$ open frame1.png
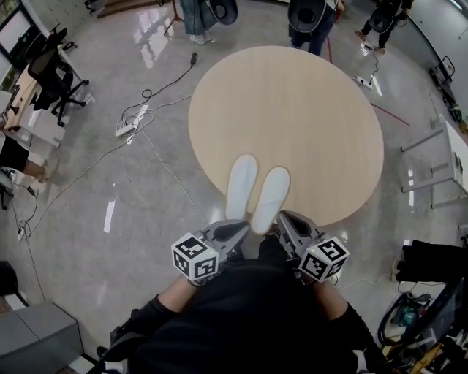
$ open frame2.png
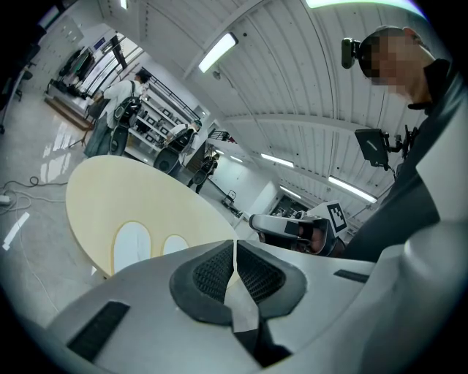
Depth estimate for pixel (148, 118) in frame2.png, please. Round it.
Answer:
2.2 m, roughly.
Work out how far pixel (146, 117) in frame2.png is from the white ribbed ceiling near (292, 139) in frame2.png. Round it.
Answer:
Around 4.0 m.
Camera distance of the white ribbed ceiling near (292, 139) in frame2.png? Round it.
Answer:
Around 2.7 m.
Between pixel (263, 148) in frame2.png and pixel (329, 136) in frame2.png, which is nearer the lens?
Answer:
It's pixel (329, 136) in frame2.png.
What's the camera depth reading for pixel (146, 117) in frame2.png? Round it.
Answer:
About 2.2 m from the camera.
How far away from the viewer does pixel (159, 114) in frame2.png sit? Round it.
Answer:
Close to 2.4 m.
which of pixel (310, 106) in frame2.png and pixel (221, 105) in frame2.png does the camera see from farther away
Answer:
Pixel (221, 105) in frame2.png is further away.
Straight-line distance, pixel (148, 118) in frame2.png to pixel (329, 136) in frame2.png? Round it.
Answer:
Somewhere around 4.4 m.
